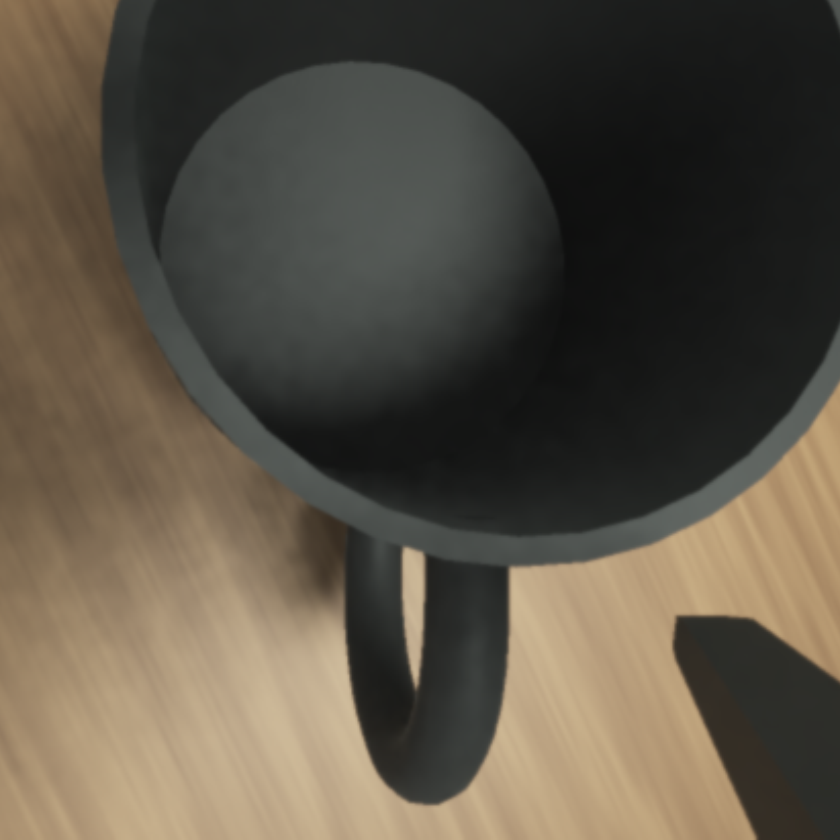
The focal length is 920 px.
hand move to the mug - 34 mm to the right, 21 mm up, 110 mm forward.
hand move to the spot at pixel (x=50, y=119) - 49 mm to the left, 41 mm up, 103 mm forward.
